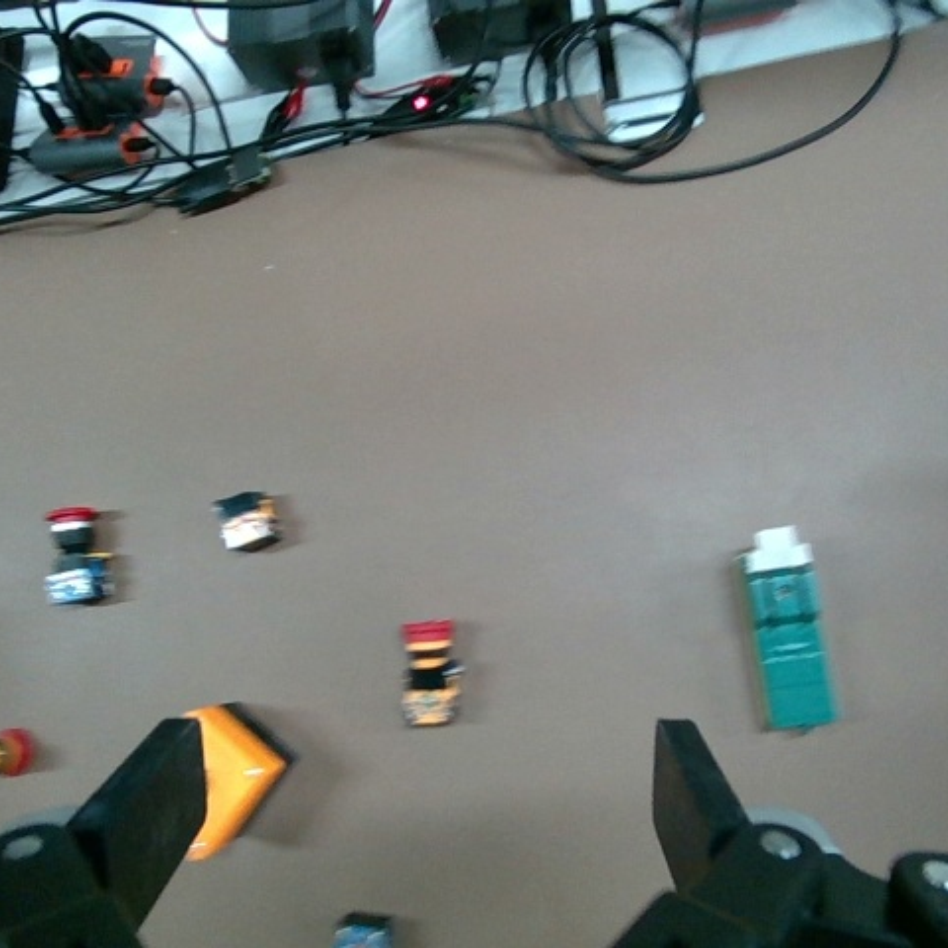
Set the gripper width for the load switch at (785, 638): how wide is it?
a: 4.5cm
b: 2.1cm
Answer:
a: 4.5cm
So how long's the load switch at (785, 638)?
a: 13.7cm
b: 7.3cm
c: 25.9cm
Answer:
a: 13.7cm
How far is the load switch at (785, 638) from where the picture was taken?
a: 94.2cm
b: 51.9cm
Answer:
b: 51.9cm
